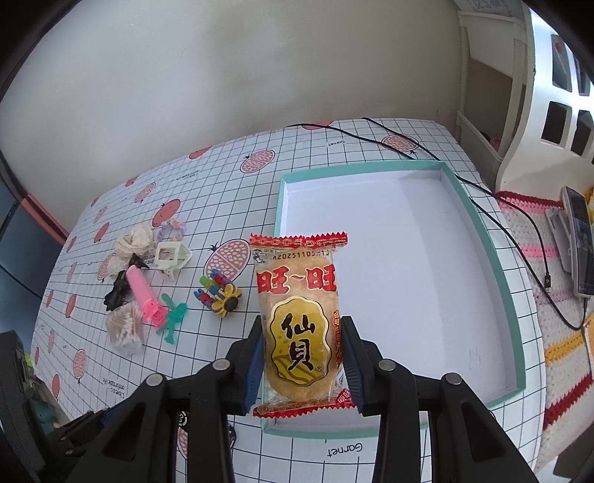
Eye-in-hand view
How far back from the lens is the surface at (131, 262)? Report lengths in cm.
~29.4 centimeters
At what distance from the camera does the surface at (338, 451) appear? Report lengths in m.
~0.145 meters
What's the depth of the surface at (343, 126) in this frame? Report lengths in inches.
~15.5 inches
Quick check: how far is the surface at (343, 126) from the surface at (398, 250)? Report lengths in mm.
~305 millimeters
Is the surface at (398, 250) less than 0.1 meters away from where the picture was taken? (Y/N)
N
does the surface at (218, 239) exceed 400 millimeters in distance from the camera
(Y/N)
N
